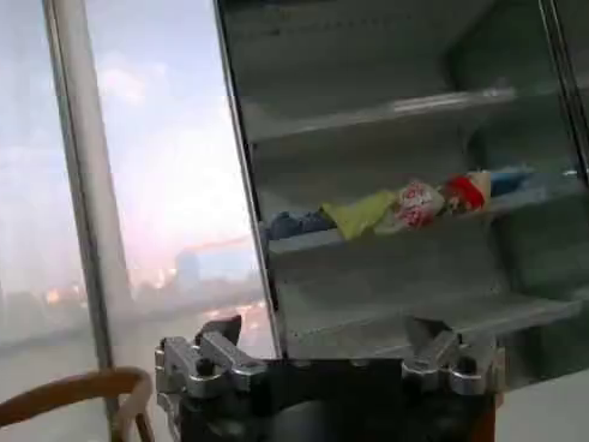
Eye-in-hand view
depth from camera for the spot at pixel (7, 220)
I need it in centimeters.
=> Approximately 161.9 cm.
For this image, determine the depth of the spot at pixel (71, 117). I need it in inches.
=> 66.6 in, roughly.
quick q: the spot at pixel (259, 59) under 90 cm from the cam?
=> No.
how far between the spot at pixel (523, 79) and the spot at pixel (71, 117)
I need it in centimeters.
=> 174.0 cm
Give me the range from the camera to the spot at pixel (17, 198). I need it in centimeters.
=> That's 163.2 cm.
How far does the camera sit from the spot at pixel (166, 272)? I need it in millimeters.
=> Estimated at 1640 mm.
